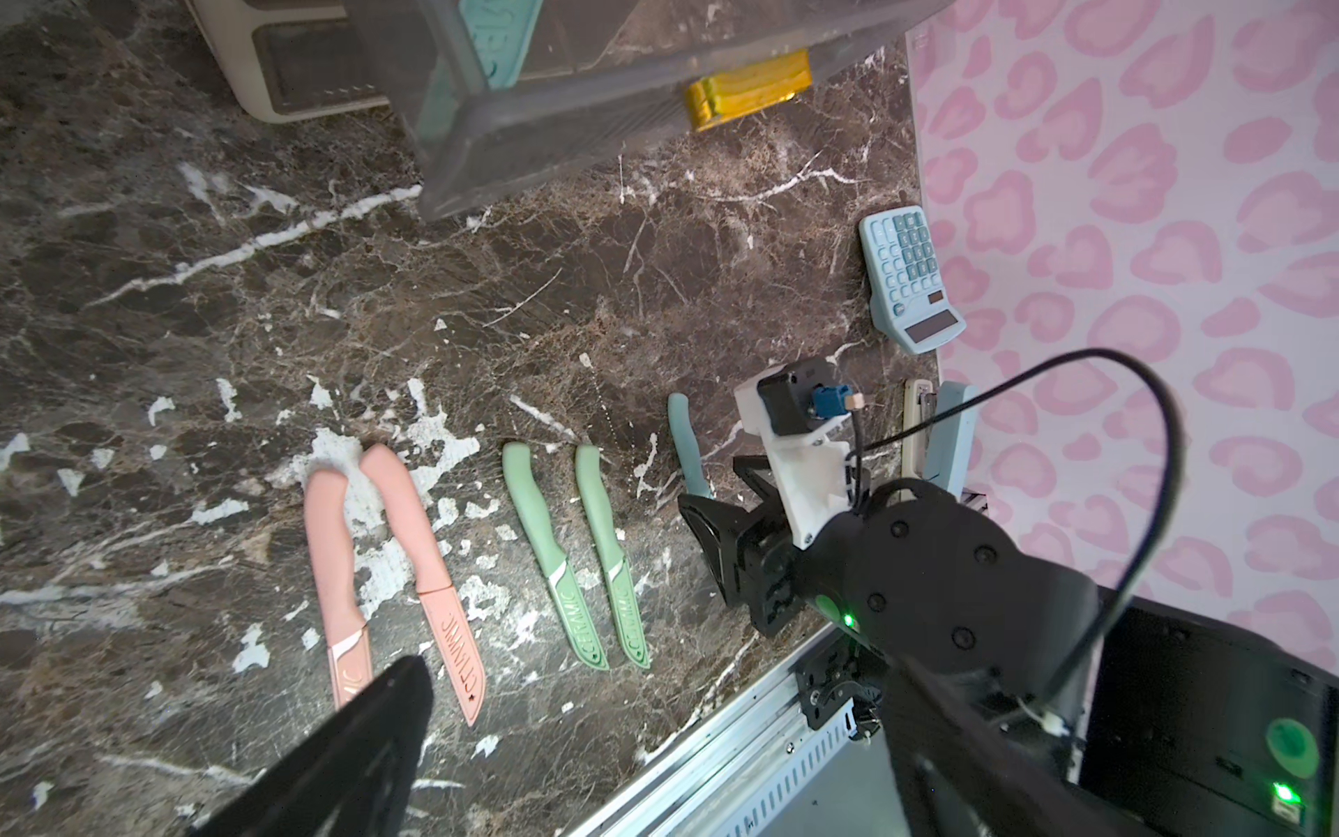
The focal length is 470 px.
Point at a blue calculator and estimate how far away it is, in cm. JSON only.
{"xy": [913, 315], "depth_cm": 51.0}
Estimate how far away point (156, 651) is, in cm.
21.7
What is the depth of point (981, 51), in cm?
56.1
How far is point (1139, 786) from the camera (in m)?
0.166
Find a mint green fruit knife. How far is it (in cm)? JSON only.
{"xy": [625, 612], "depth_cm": 34.7}
